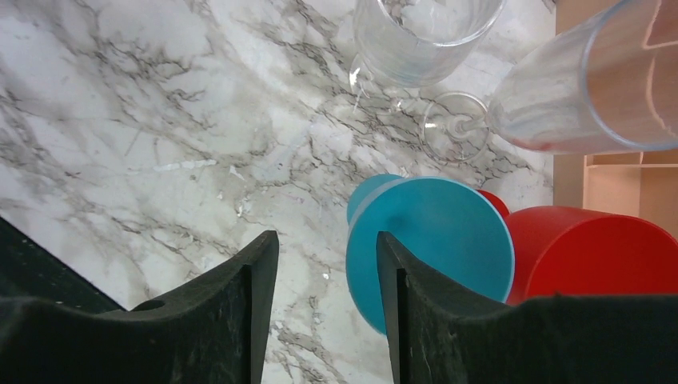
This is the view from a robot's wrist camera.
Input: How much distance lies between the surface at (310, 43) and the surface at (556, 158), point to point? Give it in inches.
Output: 10 in
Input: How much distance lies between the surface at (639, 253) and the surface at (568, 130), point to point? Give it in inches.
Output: 3 in
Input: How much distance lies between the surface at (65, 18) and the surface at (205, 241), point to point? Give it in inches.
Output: 9 in
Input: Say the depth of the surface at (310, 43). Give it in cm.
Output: 32 cm
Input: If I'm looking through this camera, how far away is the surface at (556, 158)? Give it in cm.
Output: 32 cm
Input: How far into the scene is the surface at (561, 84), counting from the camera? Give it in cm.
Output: 13 cm
